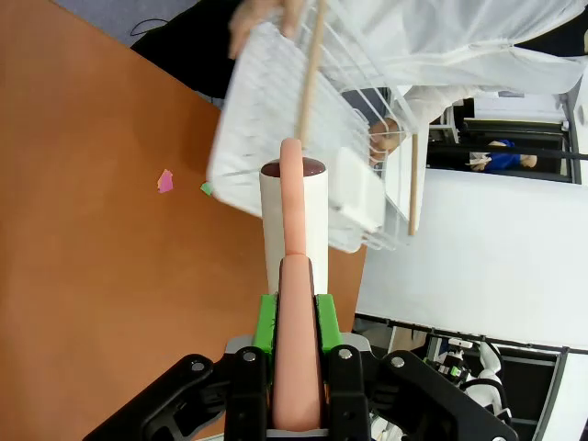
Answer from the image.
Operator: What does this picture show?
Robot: A gripper with flesh-coloured and green parts is in front of a white cylinder over a brown surface, while a person in white handles a white wire basket nearby.
Operator: What's the depth to the spot at pixel <299, 224>? Answer in cm.
Robot: 15.2 cm
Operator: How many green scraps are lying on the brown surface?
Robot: Just one
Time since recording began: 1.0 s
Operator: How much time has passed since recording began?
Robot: 1.0 s
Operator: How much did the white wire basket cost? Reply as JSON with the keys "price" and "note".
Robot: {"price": null, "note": "The photo doesn't show what the basket cost, so I can't tell."}
Operator: I need the depth offset of the pink scrap located at <165, 180> relative to the spot located at <294, 220>, please. Answer in cm.
Robot: 30.0 cm
Operator: Based on this photo, what's the distance between the spot located at <294, 220> and the pink scrap located at <165, 180>? Answer in cm.
Robot: 35.6 cm
